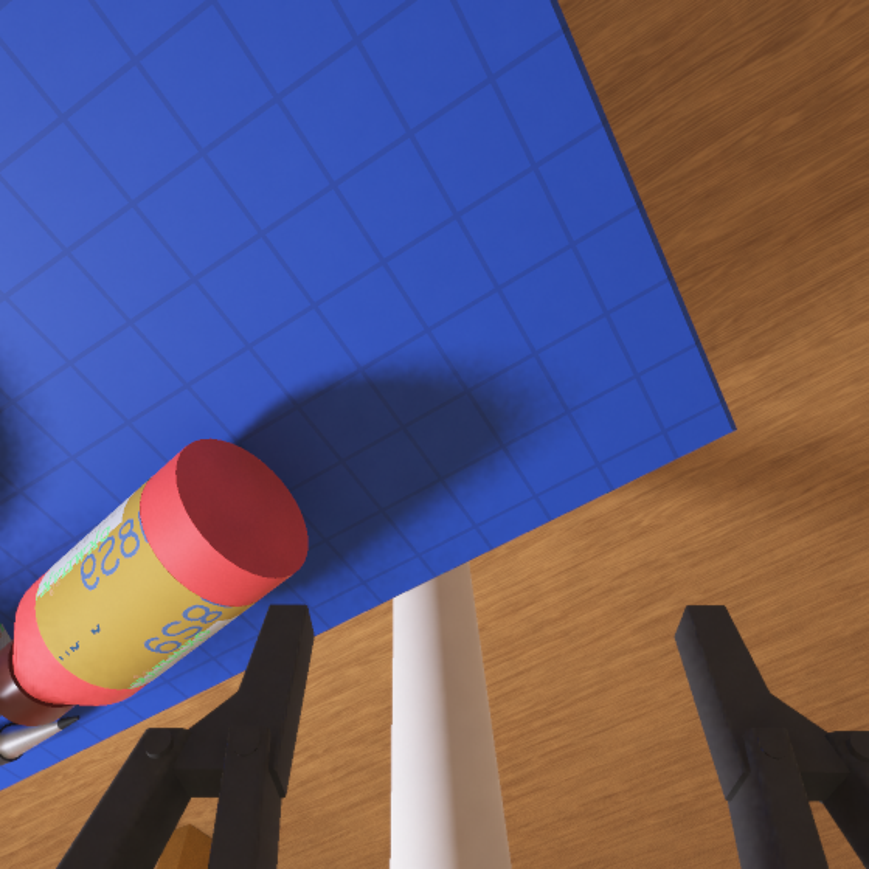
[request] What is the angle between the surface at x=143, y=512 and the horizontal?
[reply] ~62 deg
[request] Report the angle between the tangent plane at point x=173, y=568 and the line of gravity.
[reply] ~72 deg
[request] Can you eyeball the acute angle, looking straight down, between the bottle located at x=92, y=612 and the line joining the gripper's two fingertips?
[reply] ~40 deg
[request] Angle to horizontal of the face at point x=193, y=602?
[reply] ~9 deg
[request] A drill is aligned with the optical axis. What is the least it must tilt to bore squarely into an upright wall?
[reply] ~60 deg
